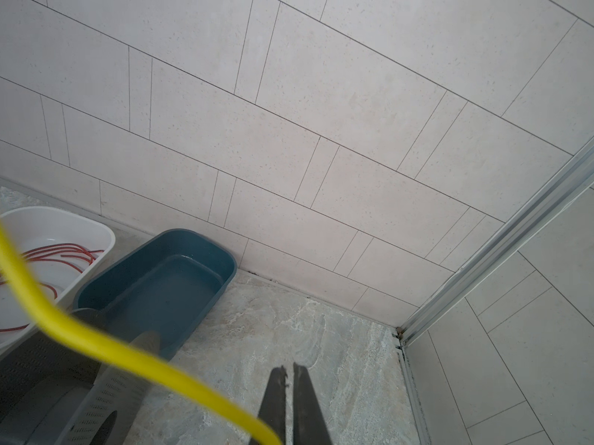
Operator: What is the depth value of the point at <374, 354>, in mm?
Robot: The camera is 546 millimetres from the point at <374, 354>.
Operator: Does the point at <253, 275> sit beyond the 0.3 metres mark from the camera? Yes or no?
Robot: yes
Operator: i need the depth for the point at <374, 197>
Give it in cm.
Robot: It's 49.7 centimetres away.
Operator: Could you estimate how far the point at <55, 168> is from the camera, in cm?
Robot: 52.4 centimetres or so.
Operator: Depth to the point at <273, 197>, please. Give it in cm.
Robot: The camera is 51.8 centimetres from the point at <273, 197>.
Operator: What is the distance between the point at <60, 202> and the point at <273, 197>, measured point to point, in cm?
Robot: It's about 47.3 centimetres.
